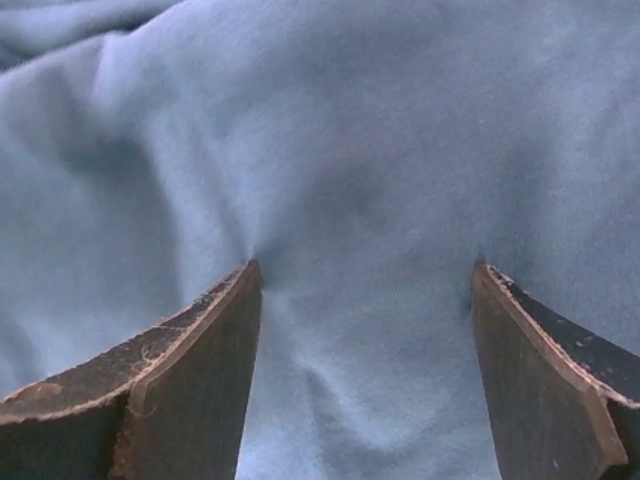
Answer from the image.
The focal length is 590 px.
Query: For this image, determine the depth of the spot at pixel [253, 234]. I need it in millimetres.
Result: approx. 146 mm
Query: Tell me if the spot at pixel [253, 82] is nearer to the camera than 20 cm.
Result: yes
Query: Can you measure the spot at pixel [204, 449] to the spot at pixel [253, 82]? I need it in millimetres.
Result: approx. 80 mm
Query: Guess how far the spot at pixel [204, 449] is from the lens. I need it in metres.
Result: approx. 0.103 m
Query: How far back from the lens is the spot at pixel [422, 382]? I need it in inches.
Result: approx. 5.7 in
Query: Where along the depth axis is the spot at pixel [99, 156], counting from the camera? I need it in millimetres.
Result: approx. 151 mm
